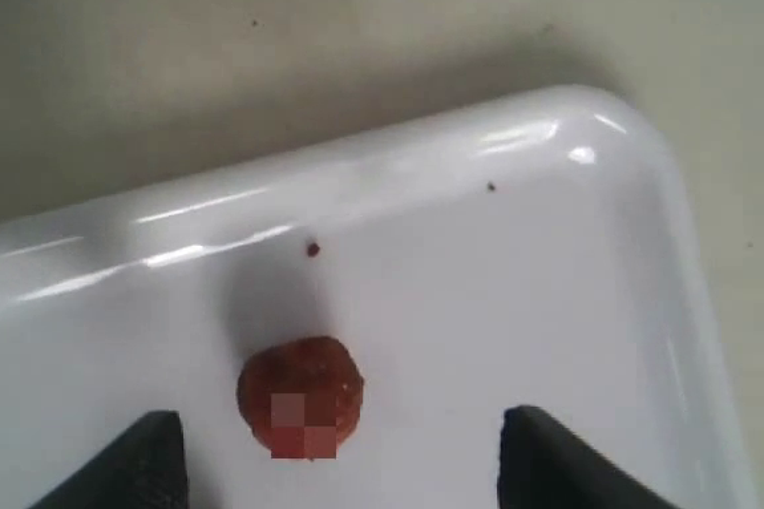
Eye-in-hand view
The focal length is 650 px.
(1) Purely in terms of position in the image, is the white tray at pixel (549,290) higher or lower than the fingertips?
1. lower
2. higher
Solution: 2
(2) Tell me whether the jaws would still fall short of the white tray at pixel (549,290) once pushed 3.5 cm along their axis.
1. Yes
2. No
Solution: 1
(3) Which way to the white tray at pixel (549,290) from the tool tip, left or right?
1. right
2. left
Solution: 1
